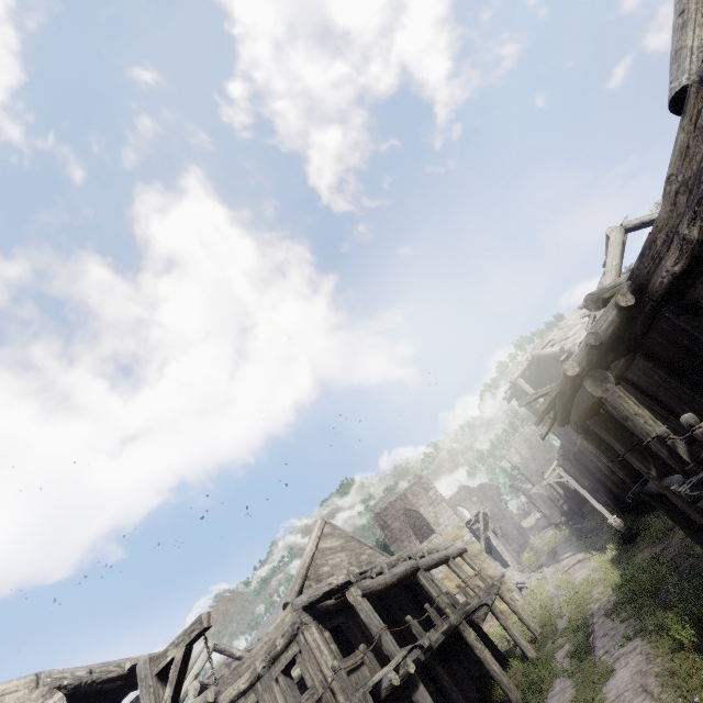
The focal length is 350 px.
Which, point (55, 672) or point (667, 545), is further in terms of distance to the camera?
point (667, 545)

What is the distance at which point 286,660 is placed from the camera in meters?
11.1

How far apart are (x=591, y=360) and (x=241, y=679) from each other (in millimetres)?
14709

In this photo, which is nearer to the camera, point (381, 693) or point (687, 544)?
point (381, 693)

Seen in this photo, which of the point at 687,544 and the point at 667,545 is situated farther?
the point at 667,545

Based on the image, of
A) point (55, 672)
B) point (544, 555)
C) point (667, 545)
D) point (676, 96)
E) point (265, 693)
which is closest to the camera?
point (676, 96)

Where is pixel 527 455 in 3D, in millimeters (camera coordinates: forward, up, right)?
(49844, -14719, 25000)

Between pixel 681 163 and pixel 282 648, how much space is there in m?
15.4

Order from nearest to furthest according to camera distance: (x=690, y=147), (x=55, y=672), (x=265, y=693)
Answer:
(x=690, y=147) < (x=55, y=672) < (x=265, y=693)

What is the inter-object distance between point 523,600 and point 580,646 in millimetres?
18895

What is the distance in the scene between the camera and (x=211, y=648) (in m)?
18.0

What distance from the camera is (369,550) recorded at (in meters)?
17.5

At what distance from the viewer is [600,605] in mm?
13133

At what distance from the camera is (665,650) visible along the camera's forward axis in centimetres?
700

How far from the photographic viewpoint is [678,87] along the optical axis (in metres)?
4.18

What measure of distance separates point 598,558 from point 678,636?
695 inches

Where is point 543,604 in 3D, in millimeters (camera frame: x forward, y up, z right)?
(20734, -14935, 11307)

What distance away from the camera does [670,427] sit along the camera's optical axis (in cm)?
1105

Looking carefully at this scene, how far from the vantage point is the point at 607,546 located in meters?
20.5

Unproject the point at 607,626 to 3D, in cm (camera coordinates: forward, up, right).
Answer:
(1073, -840, 783)

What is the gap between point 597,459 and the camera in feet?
75.0

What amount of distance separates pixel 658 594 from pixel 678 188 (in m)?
11.9

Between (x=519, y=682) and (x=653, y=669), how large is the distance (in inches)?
347
